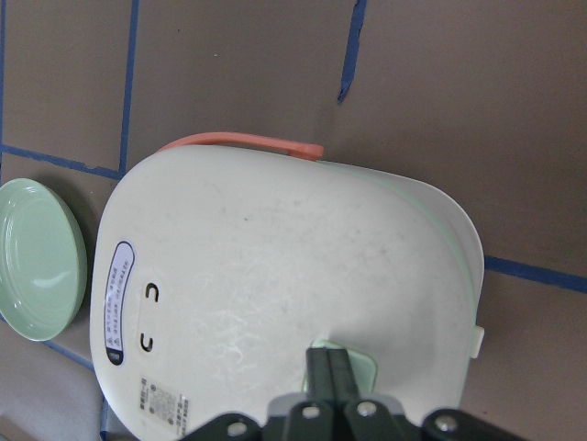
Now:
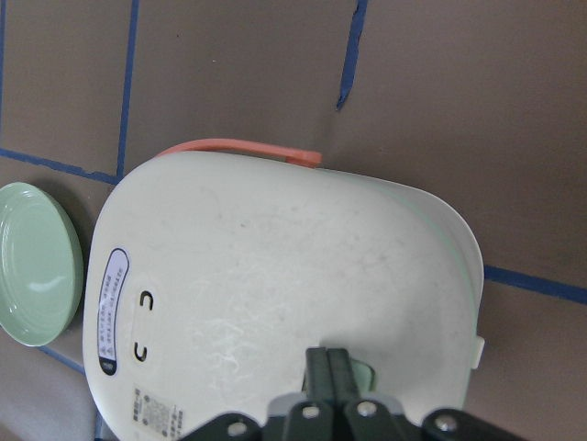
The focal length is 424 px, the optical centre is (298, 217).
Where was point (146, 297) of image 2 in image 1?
[151, 289]
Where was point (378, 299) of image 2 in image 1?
[379, 289]
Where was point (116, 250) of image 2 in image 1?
[122, 243]
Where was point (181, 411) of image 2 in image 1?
[186, 399]
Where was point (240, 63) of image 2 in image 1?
[241, 58]
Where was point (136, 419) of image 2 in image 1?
[142, 407]
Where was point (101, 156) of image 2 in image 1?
[103, 151]
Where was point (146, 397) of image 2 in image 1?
[152, 386]
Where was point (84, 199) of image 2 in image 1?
[87, 194]
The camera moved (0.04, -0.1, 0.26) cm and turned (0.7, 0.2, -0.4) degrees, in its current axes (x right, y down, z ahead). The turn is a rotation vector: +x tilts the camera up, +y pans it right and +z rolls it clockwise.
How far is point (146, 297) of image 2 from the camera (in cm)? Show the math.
Same point in image 1: (151, 289)
Lens distortion: small
With the camera's turn undone = (151, 289) rotated by (-0.7, -0.2, 0.4) degrees = (149, 293)
Disparity in y = 293 − 297 = -4 px, too small to triangulate
Depth by eye ≈ 19.1 cm
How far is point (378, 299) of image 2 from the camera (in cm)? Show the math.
Same point in image 1: (379, 289)
Lens distortion: small
With the camera's turn undone = (379, 289) rotated by (-0.7, -0.2, 0.4) degrees = (377, 295)
Disparity in y = 295 − 299 = -4 px, too small to triangulate
Depth by eye ≈ 14.7 cm
